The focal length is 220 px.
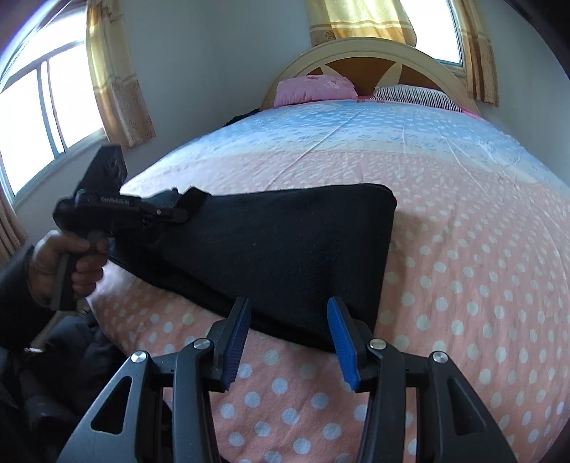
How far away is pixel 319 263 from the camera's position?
143 millimetres

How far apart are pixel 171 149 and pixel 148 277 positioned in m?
1.774

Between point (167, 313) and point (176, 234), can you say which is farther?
point (176, 234)

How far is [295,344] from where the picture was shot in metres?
0.127

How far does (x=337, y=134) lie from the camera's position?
1.587ft

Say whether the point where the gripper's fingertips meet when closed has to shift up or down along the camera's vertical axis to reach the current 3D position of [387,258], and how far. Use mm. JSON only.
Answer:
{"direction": "up", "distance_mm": 27}

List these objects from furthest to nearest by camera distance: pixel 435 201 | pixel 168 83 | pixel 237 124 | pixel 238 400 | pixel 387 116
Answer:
pixel 168 83
pixel 237 124
pixel 387 116
pixel 435 201
pixel 238 400

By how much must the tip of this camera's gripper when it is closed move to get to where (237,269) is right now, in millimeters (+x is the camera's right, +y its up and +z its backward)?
(-40, 18, -33)

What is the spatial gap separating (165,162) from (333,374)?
0.853m

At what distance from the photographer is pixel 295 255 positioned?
0.154 meters

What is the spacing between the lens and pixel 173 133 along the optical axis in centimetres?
148.7

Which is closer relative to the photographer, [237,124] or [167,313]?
[167,313]

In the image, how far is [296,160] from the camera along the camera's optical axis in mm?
380

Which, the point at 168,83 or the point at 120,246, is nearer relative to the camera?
the point at 120,246

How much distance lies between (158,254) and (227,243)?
3.20 inches

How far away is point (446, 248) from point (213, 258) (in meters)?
0.197

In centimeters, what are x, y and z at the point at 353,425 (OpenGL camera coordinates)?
(3.5, -9.6, -8.3)

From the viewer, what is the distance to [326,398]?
9.9 centimetres

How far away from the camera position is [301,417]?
93mm

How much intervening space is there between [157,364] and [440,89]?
6.475 feet

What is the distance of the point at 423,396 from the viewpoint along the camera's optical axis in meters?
0.051

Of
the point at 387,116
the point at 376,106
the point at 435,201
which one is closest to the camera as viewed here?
the point at 435,201

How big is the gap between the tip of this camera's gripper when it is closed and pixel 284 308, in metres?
0.004

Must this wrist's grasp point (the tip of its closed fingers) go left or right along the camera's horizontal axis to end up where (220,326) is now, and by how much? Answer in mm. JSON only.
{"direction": "left", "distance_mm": 32}

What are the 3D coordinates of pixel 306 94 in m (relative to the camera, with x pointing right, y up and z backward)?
(0.122, 0.998, -1.197)

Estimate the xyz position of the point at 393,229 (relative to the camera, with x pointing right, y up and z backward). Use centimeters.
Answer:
(9.1, 1.3, -17.5)

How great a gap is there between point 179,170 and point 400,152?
0.550 metres
